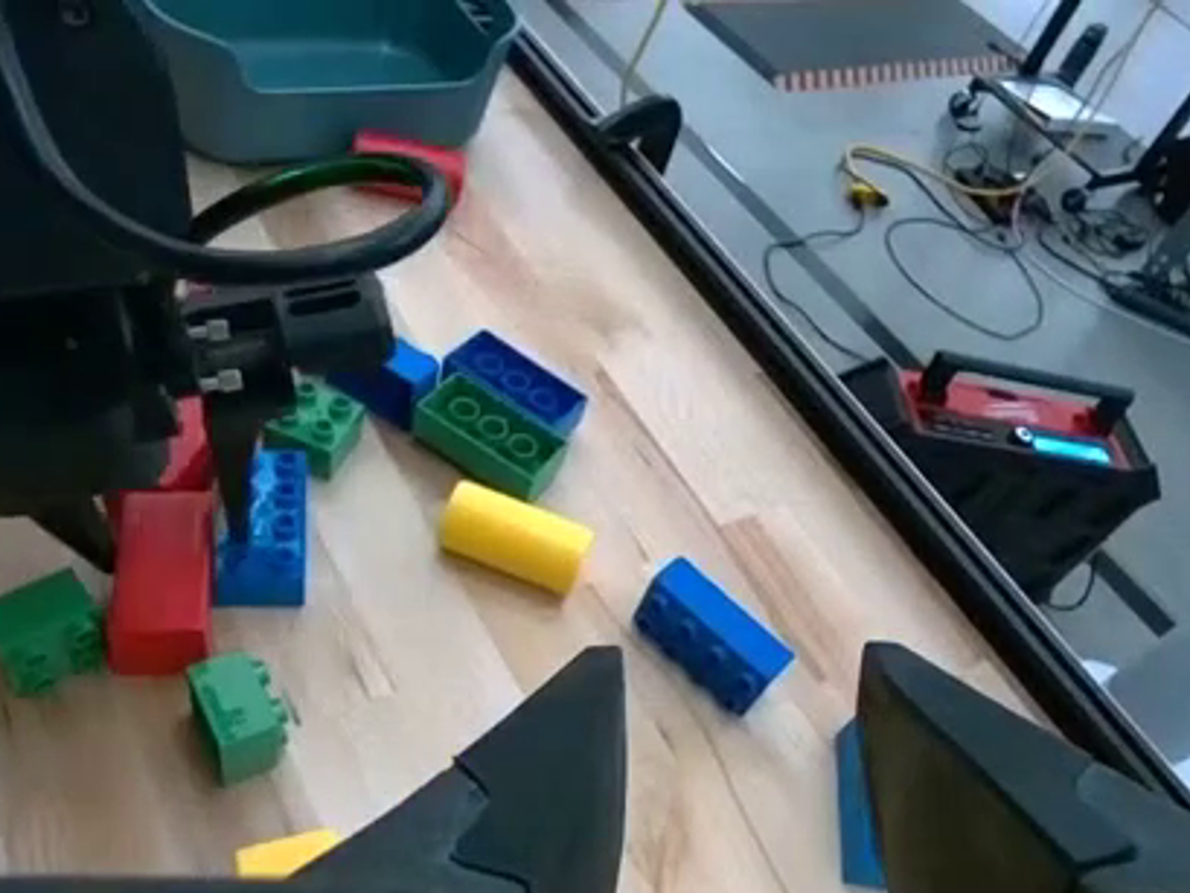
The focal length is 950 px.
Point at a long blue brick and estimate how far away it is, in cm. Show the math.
Position in the image: (699, 626)
Edge pixels: (652, 585), (765, 685)
Size in the image = √((765 - 652)² + (685 - 585)²) = 151 px
Real size ≈ 6.1 cm
Distance from the camera = focal length · real size / size in the image = 950 · 6.1 / 151 = 38.4 cm
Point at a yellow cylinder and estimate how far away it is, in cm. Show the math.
Position in the image: (510, 536)
Edge pixels: (447, 511), (580, 563)
Size in the image = √((580 - 447)² + (563 - 511)²) = 143 px
Real size ≈ 5.9 cm
Distance from the camera = focal length · real size / size in the image = 950 · 5.9 / 143 = 39.2 cm
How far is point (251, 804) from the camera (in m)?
0.319
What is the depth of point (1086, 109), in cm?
332.8
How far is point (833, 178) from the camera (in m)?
2.792
